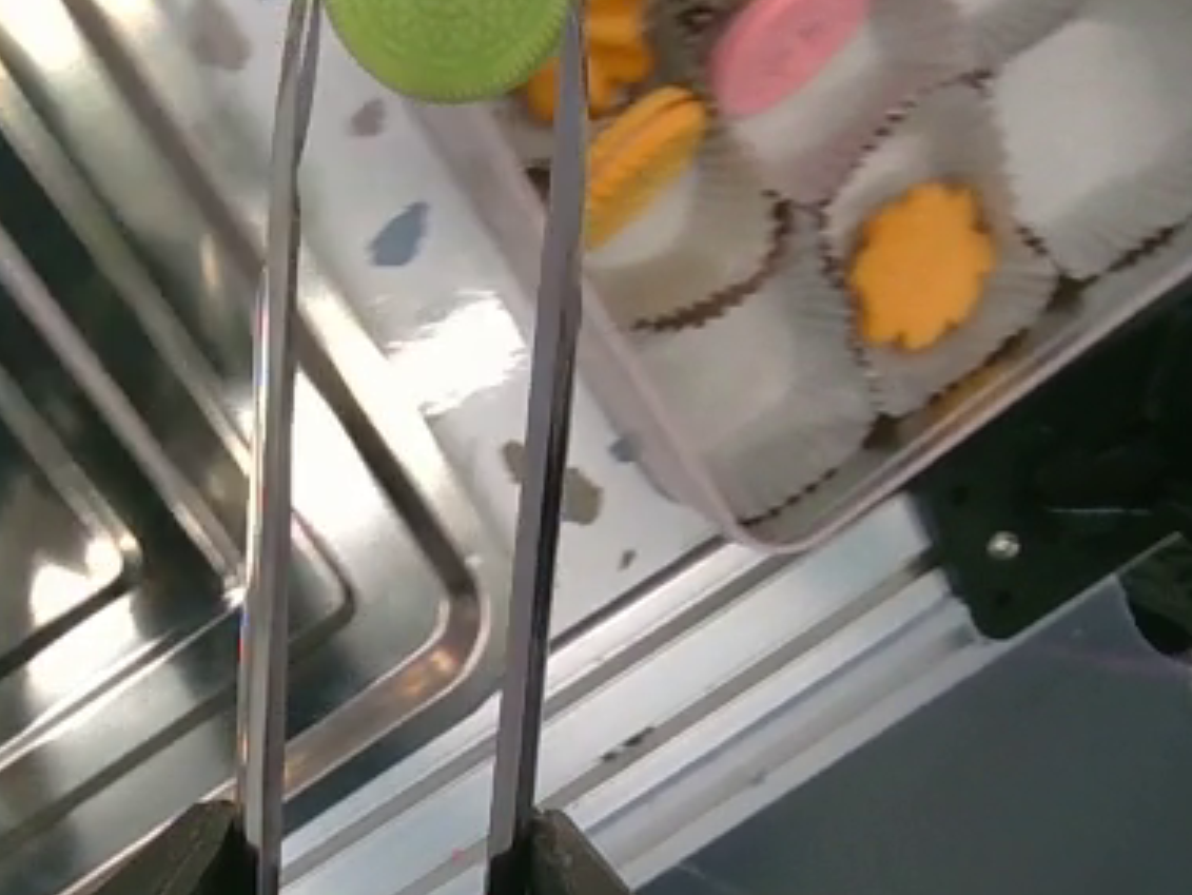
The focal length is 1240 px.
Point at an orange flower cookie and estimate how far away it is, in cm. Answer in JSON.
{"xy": [921, 264], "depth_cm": 33.6}
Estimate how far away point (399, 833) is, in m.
0.382
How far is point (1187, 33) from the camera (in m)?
0.319
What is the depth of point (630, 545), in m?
0.367
